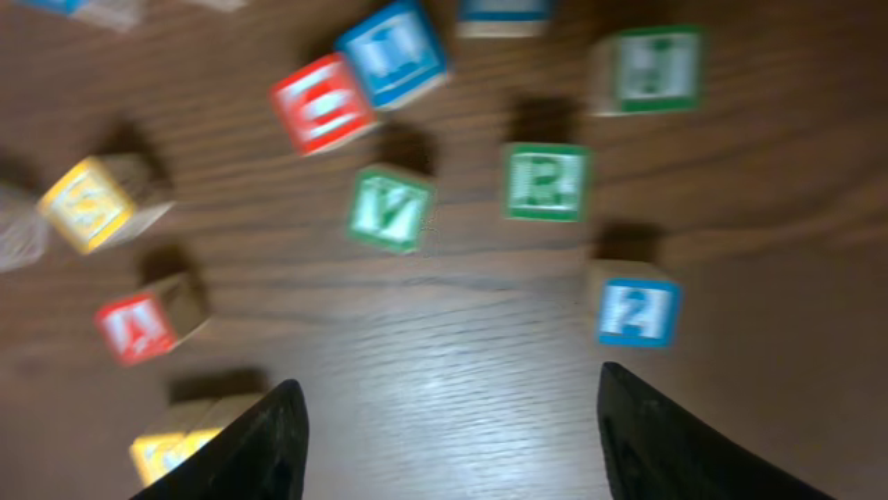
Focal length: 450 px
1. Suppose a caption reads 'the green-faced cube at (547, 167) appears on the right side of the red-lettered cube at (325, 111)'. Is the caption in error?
no
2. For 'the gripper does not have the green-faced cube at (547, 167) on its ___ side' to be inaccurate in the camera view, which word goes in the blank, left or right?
right
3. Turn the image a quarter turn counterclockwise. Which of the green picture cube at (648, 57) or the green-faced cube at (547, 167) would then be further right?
the green-faced cube
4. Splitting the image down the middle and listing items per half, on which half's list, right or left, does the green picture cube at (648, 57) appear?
right
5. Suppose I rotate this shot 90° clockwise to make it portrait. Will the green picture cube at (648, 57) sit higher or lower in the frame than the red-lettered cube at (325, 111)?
lower
